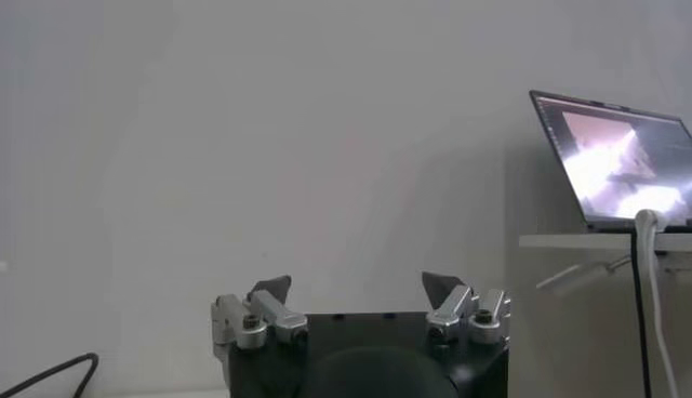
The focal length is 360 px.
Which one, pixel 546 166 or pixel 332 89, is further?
pixel 546 166

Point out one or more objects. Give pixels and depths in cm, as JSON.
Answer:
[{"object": "laptop", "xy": [616, 157], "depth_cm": 57.6}]

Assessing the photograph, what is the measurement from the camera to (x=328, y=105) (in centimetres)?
54.8

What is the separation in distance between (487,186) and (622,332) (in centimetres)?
39.2

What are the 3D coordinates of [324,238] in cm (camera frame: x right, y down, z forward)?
(-3.5, 4.9, 53.5)

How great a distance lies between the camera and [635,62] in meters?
0.723

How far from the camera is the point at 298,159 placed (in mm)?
533

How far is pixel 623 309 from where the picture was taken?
2.190ft

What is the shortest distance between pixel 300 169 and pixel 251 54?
0.602 feet

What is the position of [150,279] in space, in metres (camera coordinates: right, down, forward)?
(-0.266, 0.099, 0.476)

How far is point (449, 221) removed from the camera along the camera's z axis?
1.924ft

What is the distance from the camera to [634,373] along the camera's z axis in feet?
2.175

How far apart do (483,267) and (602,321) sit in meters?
0.273

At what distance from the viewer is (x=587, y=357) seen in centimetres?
63.5

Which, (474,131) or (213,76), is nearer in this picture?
(213,76)

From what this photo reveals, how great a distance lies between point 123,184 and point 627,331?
2.932ft

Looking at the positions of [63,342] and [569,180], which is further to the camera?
[569,180]

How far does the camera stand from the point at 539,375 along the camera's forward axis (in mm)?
607
